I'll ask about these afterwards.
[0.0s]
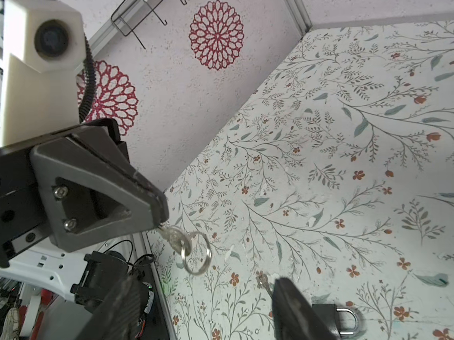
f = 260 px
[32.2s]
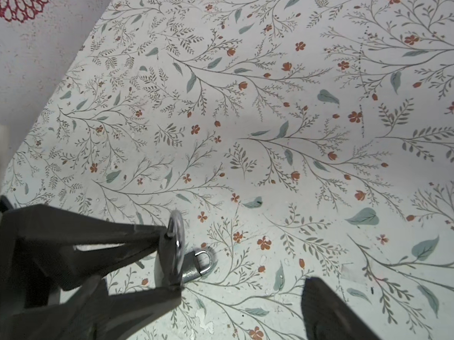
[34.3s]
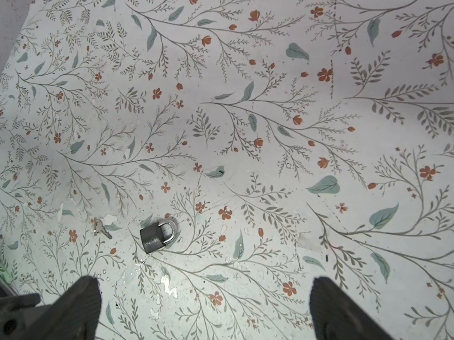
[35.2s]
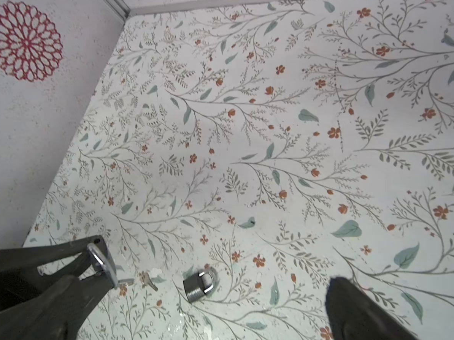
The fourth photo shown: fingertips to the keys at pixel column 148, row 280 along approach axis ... 23.1 cm
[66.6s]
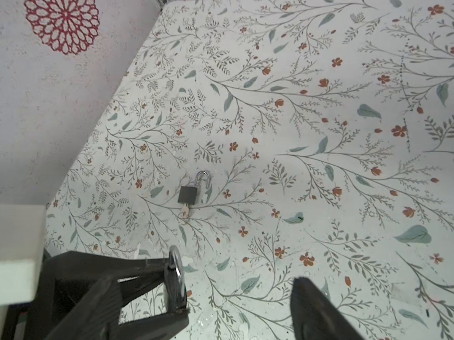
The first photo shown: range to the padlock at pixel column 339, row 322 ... 29.6 cm
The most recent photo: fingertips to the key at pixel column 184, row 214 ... 35.1 cm
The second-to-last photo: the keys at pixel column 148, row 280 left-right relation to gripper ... Left
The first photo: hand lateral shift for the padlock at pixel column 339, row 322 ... Right 15.7 cm
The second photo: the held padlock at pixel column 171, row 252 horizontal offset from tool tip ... Left 1.9 cm
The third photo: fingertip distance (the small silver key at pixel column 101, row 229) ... 34.0 cm
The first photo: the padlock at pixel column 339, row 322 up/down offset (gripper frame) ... Down 21.7 cm
